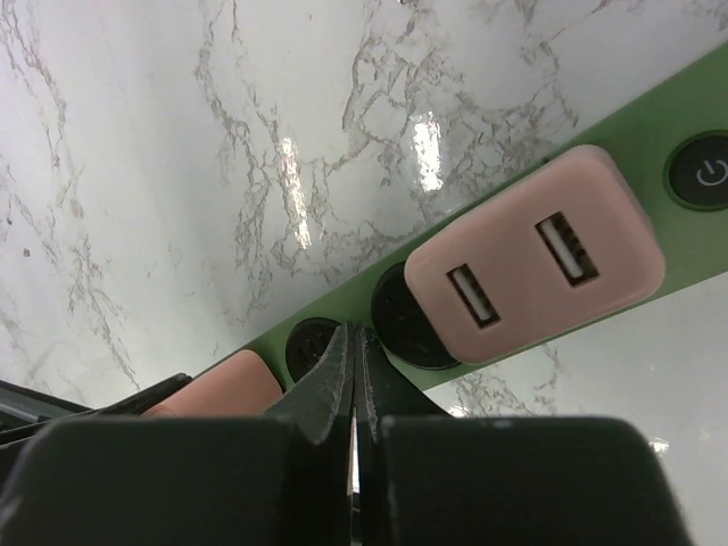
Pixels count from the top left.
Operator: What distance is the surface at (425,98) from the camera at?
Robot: From the viewpoint of this photo, the surface at (425,98) is 15.2 cm away.
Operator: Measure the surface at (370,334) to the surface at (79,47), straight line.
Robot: The real-world distance between the surface at (370,334) and the surface at (79,47) is approximately 22.0 cm.
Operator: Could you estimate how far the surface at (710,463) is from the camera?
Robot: From the viewpoint of this photo, the surface at (710,463) is 14.9 cm away.
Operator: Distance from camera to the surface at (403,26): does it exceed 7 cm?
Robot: yes
